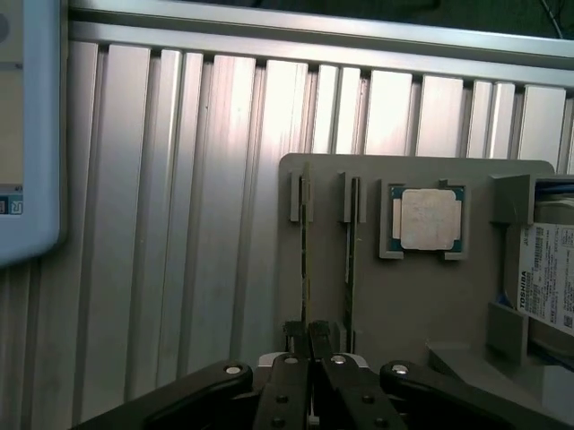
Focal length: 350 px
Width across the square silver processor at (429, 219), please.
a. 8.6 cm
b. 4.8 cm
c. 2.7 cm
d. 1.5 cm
b. 4.8 cm
